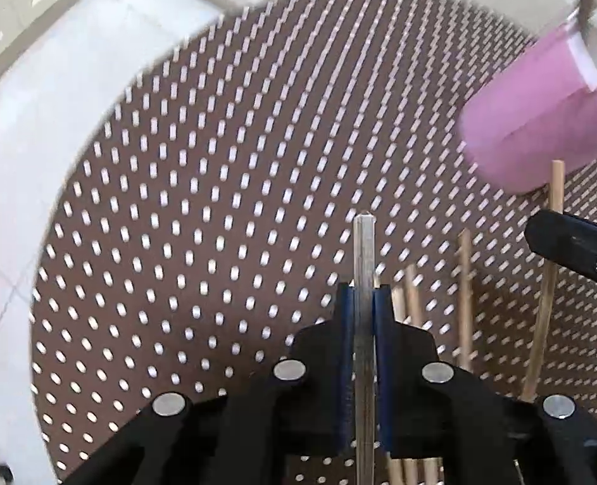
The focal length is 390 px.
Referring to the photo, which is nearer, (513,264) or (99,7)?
(513,264)

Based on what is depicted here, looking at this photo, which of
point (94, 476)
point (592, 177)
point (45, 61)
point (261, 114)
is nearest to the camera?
point (94, 476)

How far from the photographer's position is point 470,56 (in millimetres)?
252

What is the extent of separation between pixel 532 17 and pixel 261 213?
2.123 ft

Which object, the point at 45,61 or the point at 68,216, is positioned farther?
the point at 45,61

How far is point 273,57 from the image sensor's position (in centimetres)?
21.4

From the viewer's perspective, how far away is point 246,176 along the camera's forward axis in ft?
0.649

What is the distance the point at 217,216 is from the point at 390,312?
0.115 m

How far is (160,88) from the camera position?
195 millimetres

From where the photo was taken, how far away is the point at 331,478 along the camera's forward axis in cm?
17.4

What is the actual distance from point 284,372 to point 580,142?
0.192m

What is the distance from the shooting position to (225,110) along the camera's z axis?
201 mm

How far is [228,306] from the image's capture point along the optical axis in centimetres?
18.3

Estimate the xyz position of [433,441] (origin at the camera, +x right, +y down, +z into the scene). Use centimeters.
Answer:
(2.3, 3.7, 6.2)

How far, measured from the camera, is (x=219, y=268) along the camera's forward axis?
18.6 centimetres

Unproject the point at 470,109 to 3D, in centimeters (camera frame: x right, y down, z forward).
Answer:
(11.2, -8.7, 22.8)

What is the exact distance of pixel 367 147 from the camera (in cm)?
21.5

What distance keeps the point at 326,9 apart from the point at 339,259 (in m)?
0.168

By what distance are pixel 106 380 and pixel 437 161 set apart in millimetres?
221

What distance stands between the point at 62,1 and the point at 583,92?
1243mm

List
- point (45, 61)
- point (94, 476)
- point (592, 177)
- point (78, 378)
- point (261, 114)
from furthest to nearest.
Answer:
1. point (45, 61)
2. point (592, 177)
3. point (261, 114)
4. point (78, 378)
5. point (94, 476)

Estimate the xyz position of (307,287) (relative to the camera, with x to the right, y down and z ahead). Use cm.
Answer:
(0.4, 2.2, 19.2)

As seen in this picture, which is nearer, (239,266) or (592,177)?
(239,266)
